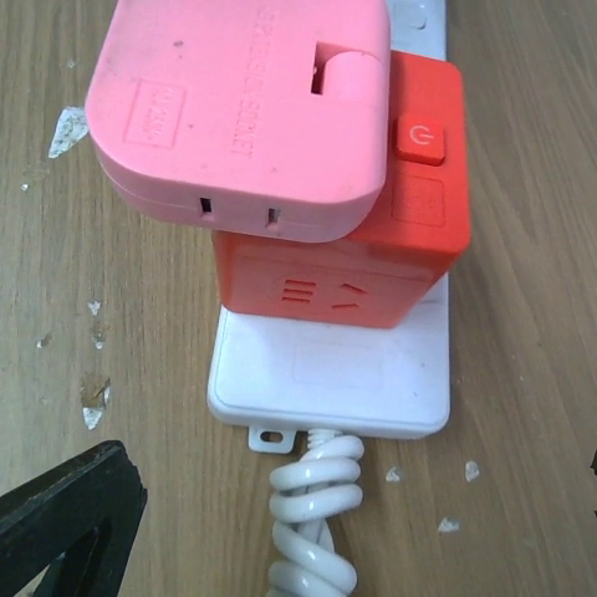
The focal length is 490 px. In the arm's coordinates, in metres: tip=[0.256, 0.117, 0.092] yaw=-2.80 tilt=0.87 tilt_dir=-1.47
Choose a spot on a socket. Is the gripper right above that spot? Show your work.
Socket: at (327, 373)
Going straight down, the gripper lands at: (316, 475)
Offset right in the picture ≈ 0.002 m
Offset up in the picture ≈ 0.031 m
Picture right, in the arm's axes = (cos(yaw), sin(yaw)) = (cos(-2.80), sin(-2.80)) = (-0.942, -0.335)
Picture up, in the arm's axes = (-sin(yaw), cos(yaw)) = (0.335, -0.942)
Move = offset right × picture right + offset up × picture up = 0.002 × (-0.942, -0.335) + 0.031 × (0.335, -0.942) = (0.009, -0.030) m
Target = tip + move = (0.256, 0.117) + (0.009, -0.030) = (0.265, 0.087) m
Length of the move = √(0.009² + (-0.030)²) = 0.031 m
Lined up (within 0.02 m)? 0.031 ≥ 0.02, so no
